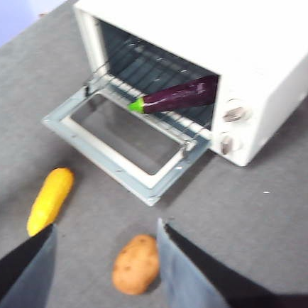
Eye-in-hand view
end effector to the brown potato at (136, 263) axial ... 26 centimetres
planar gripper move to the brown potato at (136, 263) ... right: 4 centimetres, down: 22 centimetres
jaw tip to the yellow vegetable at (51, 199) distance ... 43 centimetres
